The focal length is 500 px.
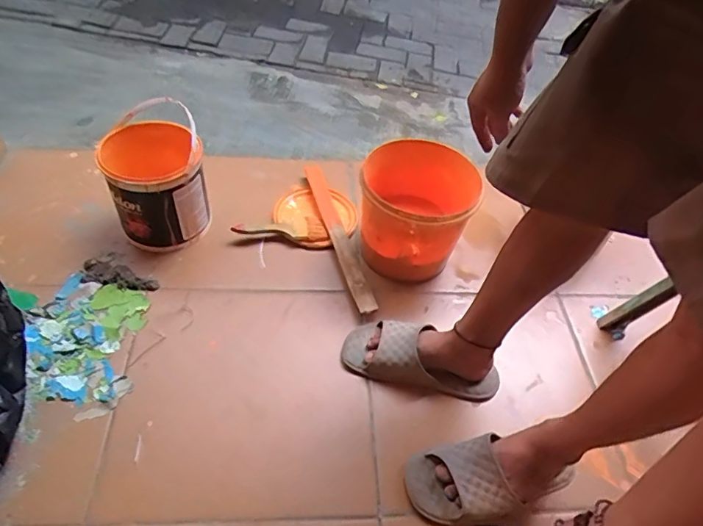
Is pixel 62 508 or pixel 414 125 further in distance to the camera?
pixel 414 125

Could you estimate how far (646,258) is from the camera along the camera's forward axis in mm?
1019

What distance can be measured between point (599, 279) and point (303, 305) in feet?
2.08

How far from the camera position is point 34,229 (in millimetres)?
1045

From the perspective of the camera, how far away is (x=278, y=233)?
3.427 feet

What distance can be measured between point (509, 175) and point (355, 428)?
0.47 metres

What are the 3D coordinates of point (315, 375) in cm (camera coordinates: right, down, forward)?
(-6.1, 19.2, 85.1)

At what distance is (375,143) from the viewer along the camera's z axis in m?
1.44

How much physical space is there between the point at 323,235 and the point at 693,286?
2.346ft

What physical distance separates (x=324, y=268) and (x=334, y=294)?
0.237ft

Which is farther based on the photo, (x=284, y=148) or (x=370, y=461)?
(x=284, y=148)

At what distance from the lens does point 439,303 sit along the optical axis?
0.98 meters

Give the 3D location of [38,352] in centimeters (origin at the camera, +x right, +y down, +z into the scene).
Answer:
(-51.5, 14.7, 82.3)

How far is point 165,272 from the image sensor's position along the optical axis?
0.97 meters

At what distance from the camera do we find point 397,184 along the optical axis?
3.152 ft

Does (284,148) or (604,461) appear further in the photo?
(284,148)

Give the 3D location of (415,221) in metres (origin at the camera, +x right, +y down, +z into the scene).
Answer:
(0.107, -0.070, 0.842)

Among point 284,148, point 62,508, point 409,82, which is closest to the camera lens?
point 62,508

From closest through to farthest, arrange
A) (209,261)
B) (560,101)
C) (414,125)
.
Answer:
(560,101) → (209,261) → (414,125)

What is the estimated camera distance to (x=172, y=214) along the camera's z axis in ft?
3.04

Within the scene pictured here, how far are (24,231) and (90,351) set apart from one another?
36.7 cm

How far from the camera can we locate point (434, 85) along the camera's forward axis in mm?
2064

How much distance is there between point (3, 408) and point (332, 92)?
1491 mm
